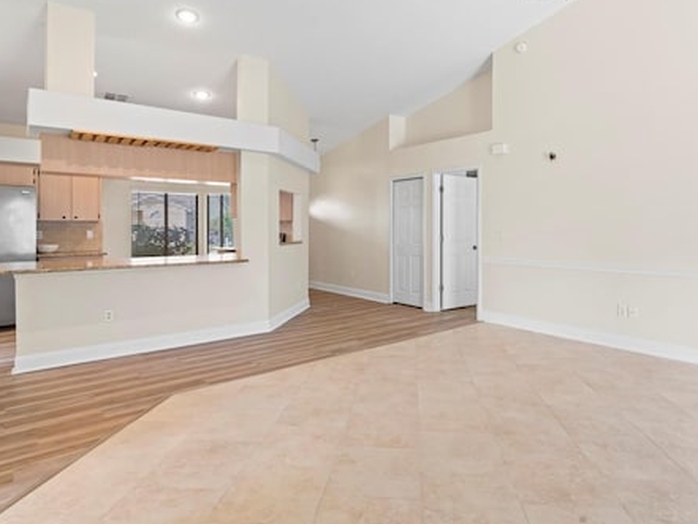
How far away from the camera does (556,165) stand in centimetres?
485

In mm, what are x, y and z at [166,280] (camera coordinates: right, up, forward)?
(-1903, -184, 4814)

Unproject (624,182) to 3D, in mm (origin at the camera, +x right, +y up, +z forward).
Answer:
(2938, 846, 4277)

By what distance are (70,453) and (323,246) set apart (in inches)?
253

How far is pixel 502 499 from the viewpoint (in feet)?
6.68

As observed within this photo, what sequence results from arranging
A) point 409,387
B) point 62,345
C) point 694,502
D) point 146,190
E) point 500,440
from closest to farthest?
point 694,502 < point 500,440 < point 409,387 < point 62,345 < point 146,190

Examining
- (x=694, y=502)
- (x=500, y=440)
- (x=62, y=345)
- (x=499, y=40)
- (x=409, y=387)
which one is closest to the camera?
(x=694, y=502)

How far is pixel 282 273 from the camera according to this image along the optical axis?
5.92 meters

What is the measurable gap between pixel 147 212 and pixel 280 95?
4.26 meters

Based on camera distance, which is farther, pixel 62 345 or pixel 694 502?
pixel 62 345

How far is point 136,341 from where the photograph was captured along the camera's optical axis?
4648 mm

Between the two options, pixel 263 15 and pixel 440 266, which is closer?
pixel 263 15

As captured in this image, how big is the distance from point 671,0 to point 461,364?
4.10 metres

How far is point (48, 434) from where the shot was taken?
9.70 ft

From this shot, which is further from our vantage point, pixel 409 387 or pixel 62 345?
pixel 62 345

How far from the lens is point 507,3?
4.47m

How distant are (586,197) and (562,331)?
5.19 feet

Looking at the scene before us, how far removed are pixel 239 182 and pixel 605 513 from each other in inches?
178

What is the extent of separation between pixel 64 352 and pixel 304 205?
3705 millimetres

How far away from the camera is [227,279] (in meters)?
5.15

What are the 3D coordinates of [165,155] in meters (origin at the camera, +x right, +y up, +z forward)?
(-1.99, 1.19, 4.91)

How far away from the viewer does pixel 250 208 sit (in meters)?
5.18

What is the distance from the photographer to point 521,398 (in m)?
3.20
